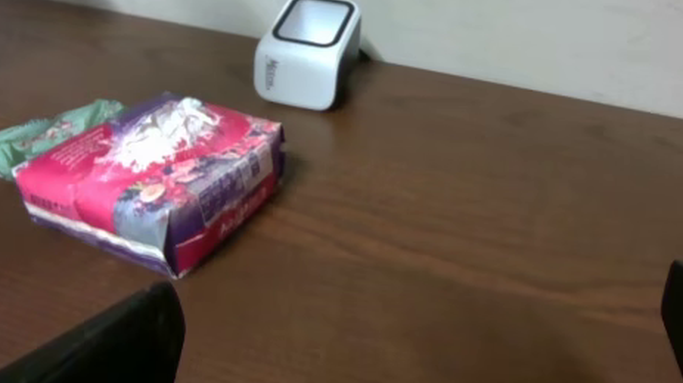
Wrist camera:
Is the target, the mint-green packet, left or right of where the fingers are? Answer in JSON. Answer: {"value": "left"}
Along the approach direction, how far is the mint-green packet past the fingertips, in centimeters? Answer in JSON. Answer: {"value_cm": 23.7}
